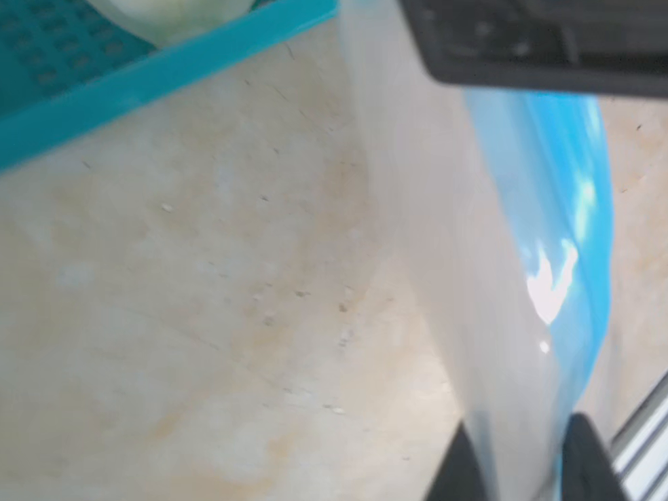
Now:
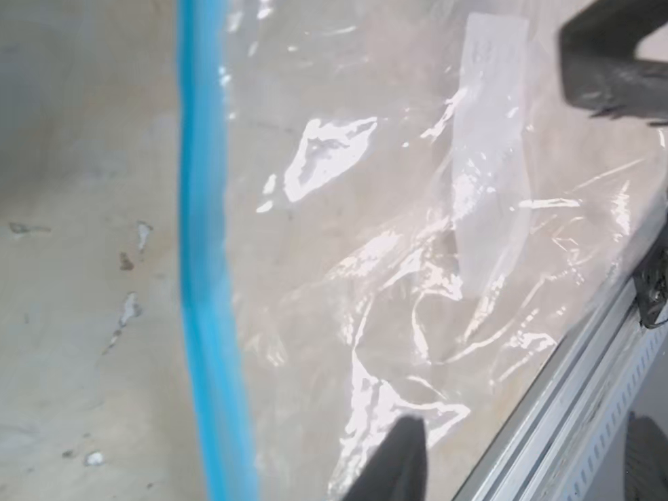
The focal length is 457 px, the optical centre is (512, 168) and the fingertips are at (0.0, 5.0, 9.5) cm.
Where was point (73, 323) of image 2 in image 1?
[321, 340]
